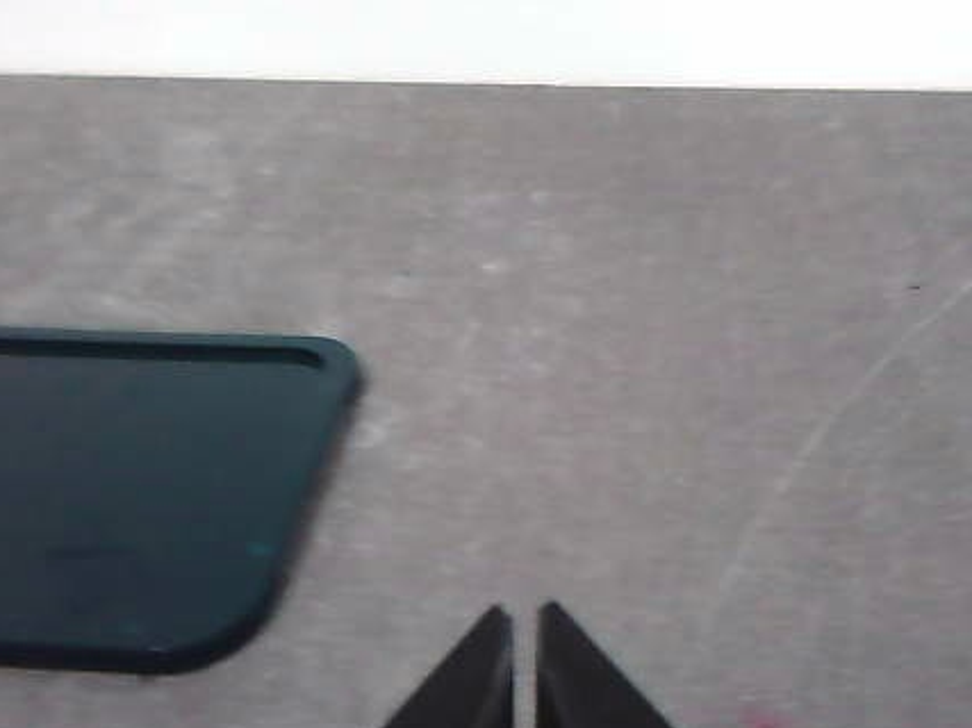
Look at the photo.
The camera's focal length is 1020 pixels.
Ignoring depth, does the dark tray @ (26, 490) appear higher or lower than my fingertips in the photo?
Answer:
The dark tray @ (26, 490) is higher in the photo.
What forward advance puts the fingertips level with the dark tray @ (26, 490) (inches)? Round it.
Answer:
Still 8 in.
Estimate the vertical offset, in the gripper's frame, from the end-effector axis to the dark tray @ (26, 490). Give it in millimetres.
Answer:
Move the gripper 77 mm down.
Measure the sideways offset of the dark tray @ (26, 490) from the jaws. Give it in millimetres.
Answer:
159 mm left, more or less.
